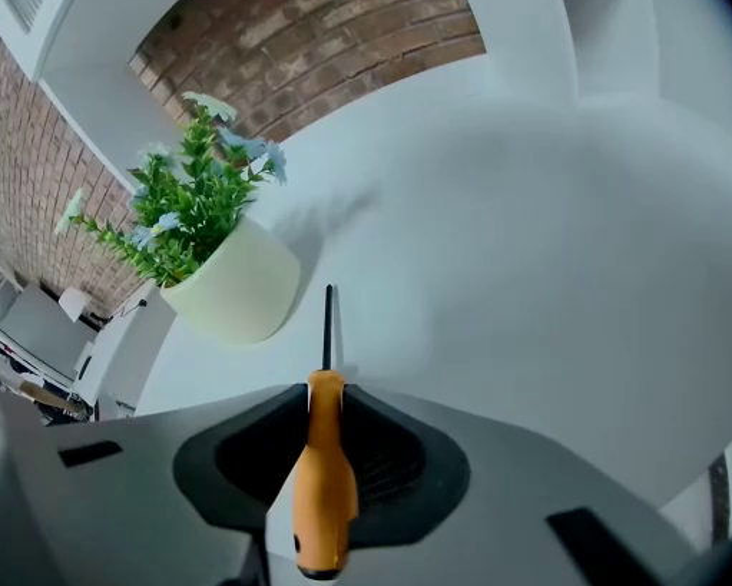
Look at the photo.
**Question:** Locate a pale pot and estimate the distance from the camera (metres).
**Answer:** <211, 260>, 0.12 m

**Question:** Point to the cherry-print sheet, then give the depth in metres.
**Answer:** I don't see the cherry-print sheet anywhere in the frame.

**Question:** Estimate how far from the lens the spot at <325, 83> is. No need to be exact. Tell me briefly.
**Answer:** About 0.37 m.

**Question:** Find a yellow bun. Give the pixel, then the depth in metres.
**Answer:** This photo doesn't show any yellow bun.

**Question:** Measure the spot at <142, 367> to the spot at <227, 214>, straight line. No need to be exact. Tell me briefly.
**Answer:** About 0.85 m.

